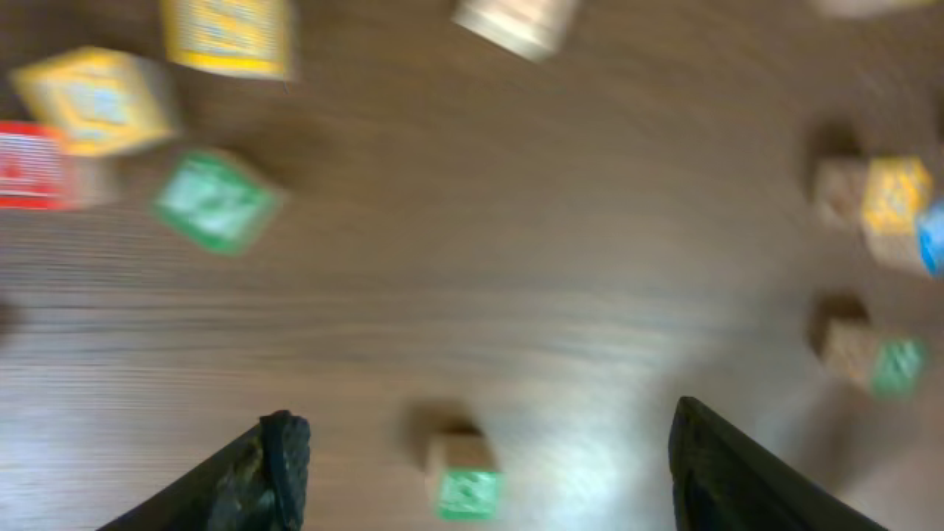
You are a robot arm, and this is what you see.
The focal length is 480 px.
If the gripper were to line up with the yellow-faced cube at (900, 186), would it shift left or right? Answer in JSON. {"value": "right"}
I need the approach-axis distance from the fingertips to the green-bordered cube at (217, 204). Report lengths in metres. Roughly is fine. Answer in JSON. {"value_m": 0.10}
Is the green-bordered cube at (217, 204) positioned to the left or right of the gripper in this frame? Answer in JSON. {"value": "left"}
